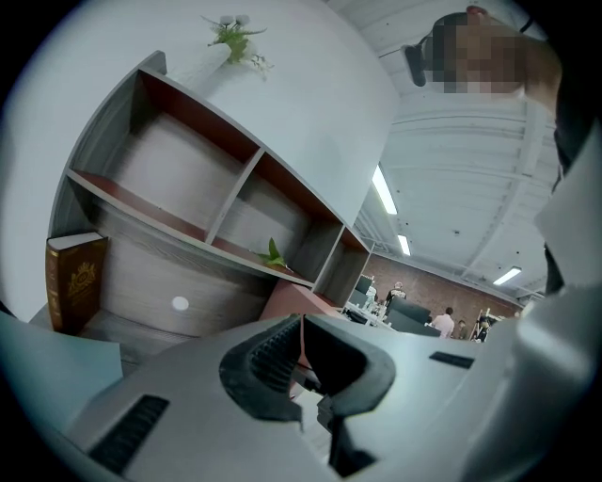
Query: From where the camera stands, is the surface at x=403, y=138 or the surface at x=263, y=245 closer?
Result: the surface at x=263, y=245
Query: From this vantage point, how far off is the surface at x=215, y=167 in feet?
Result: about 1.0 ft
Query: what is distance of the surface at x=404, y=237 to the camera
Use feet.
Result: about 9.3 ft
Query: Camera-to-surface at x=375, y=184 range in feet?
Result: about 5.7 ft
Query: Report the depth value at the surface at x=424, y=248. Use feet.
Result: about 10.5 ft
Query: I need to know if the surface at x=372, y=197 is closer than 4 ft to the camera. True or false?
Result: false
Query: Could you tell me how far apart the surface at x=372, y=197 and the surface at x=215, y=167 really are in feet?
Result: about 10.1 ft
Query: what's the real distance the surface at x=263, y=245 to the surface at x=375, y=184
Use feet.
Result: about 6.3 ft
